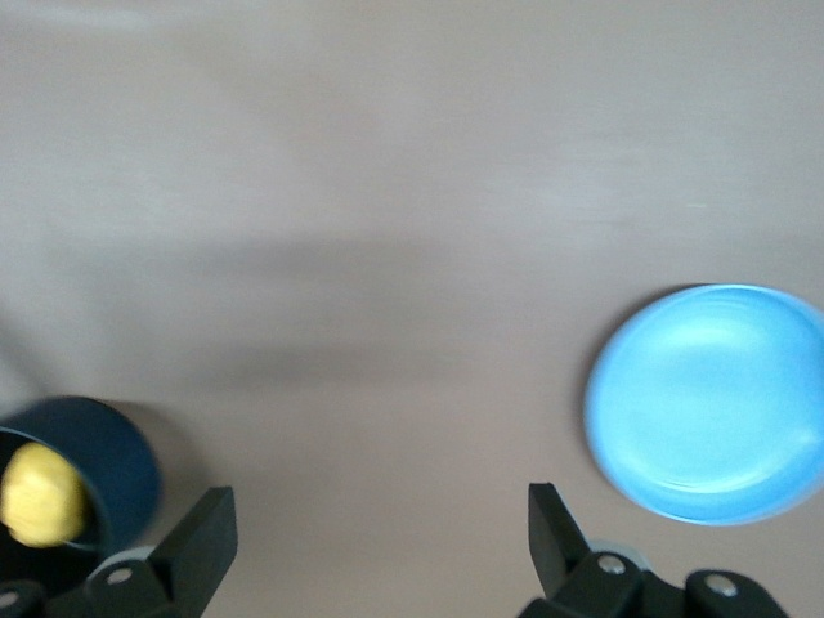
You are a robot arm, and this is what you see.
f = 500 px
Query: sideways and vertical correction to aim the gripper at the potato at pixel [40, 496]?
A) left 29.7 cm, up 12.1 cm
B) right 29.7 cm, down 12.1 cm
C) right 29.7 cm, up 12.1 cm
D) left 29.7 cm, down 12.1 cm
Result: D) left 29.7 cm, down 12.1 cm
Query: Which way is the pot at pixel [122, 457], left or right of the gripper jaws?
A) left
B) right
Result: A) left
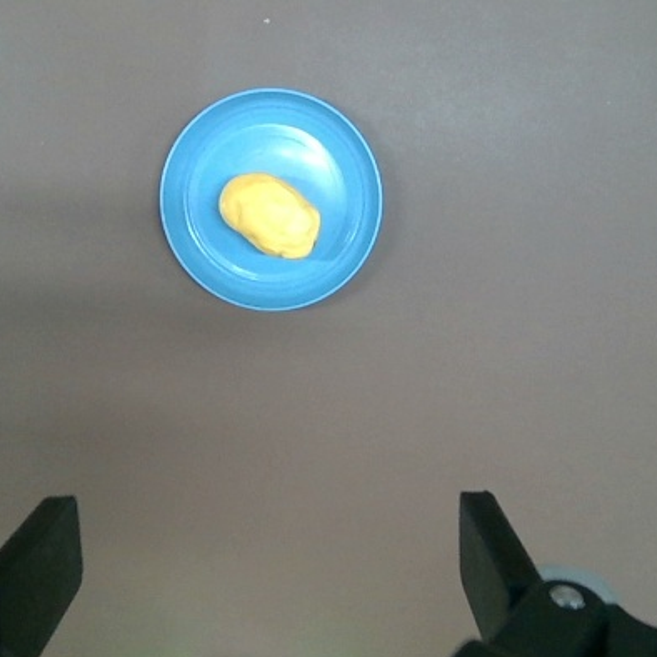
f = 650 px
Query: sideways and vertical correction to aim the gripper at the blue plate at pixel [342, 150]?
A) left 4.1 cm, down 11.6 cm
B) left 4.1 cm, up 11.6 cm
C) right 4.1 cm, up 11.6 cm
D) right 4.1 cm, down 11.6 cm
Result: C) right 4.1 cm, up 11.6 cm
